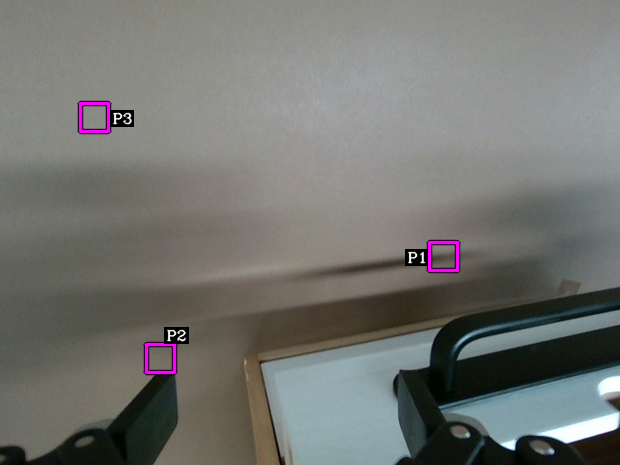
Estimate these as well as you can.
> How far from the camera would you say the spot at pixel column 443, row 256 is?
35.1 cm.
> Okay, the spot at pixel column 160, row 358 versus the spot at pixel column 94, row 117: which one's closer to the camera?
The spot at pixel column 94, row 117.
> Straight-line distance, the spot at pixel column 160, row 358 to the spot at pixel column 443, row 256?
26.3 cm.
